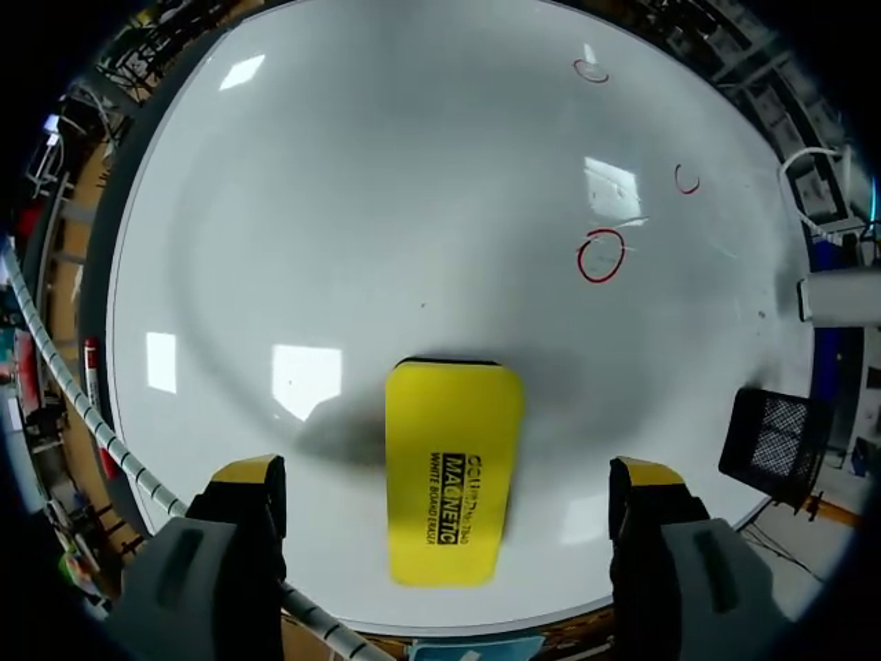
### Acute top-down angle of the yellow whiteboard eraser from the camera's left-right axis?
about 87 deg

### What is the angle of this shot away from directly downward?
about 2 deg

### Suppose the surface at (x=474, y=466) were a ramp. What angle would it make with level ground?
about 1 deg

